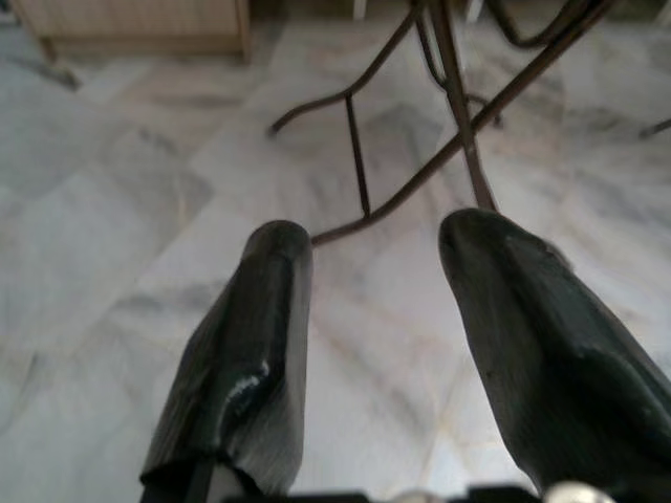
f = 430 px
Is the surface at x=483, y=192 nearer than 1.6m to the camera or not? Answer yes or no. Answer: Yes
From the camera, how far is the surface at x=26, y=394 in m? Tell me briefly. Answer: The range from the camera to the surface at x=26, y=394 is 0.742m.
what depth is the surface at x=114, y=332 at
I need it in m. Tell me briefly. Answer: The surface at x=114, y=332 sits 0.811m from the camera.
I want to know how far the surface at x=593, y=484 is from the camera. I need it in m. Tell me briefly. Answer: The surface at x=593, y=484 has a depth from the camera of 0.094m.
